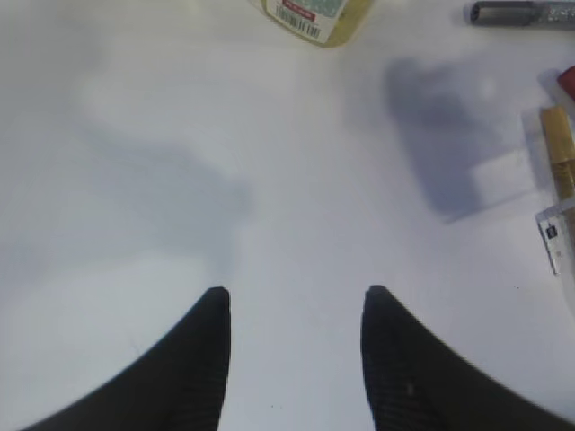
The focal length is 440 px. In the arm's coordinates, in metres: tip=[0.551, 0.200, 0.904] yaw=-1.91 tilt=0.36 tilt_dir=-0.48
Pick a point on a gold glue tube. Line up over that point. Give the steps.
Gold glue tube: pixel (559, 143)
Going straight down, the gripper lands at: (280, 253)
Gap right in the picture: about 0.160 m
Gap up in the picture: about 0.065 m
Picture right, in the arm's axes = (cos(yaw), sin(yaw)) = (cos(-1.91), sin(-1.91)) = (-0.333, -0.943)
Picture up, in the arm's axes = (-sin(yaw), cos(yaw)) = (0.943, -0.333)
Move = gap right * picture right + gap up * picture up = 0.160 * (-0.333, -0.943) + 0.065 * (0.943, -0.333) = (0.008, -0.173) m
Target = tip + move = (0.551, 0.200) + (0.008, -0.173) = (0.559, 0.027) m
Distance to move = sqrt(0.008^2 + (-0.173)^2) = 0.173 m
Already lined up (within 0.02 m)? 0.173 >= 0.02, so no
